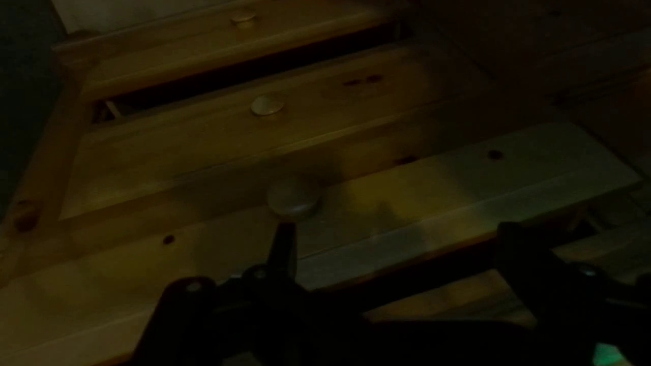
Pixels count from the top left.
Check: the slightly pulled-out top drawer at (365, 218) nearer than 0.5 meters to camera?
yes
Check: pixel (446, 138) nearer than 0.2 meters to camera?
no
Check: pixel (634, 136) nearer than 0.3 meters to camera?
no
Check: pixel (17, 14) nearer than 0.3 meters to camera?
no
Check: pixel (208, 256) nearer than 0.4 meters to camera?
yes
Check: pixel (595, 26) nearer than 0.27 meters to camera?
no
